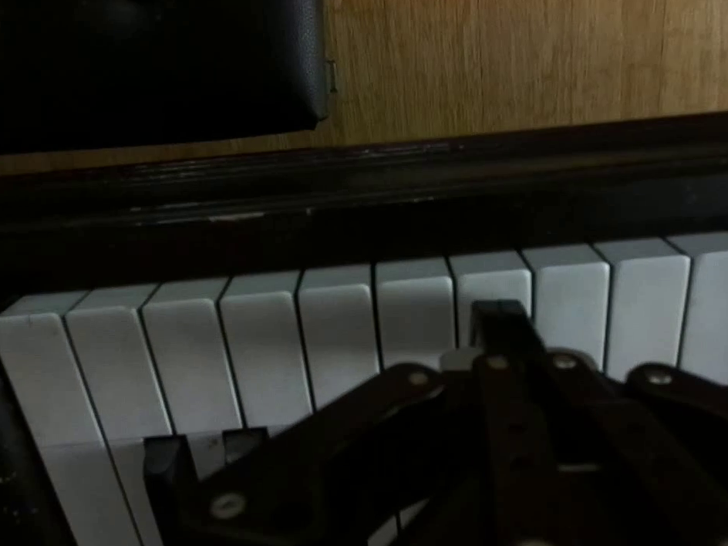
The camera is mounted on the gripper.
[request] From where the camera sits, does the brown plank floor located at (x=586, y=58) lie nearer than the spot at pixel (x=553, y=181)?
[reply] No
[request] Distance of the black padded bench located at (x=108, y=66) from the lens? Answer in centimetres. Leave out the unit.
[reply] 41.2
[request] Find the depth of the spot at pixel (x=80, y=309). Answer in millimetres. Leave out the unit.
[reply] 173
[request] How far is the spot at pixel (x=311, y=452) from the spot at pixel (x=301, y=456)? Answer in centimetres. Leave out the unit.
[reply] 0.2
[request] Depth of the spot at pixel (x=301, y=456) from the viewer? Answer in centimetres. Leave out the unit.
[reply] 9.6
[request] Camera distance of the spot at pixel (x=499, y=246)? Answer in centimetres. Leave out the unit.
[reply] 18.1
